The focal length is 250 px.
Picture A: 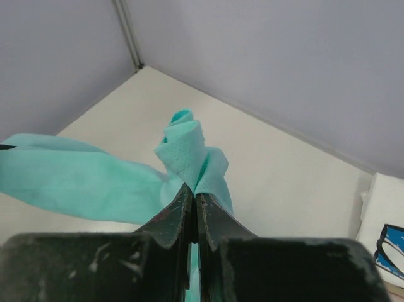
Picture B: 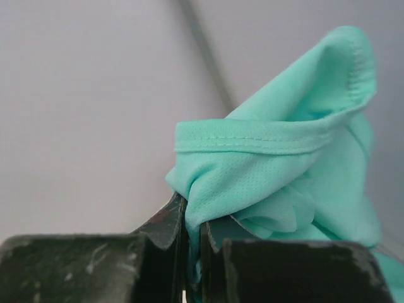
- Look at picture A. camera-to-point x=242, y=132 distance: 0.741 metres
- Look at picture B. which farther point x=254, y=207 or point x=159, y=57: point x=159, y=57
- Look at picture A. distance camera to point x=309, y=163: 0.667 metres
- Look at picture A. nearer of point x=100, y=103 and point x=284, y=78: point x=284, y=78
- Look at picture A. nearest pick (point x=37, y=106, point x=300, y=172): point x=300, y=172
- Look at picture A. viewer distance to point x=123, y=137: 0.755 metres
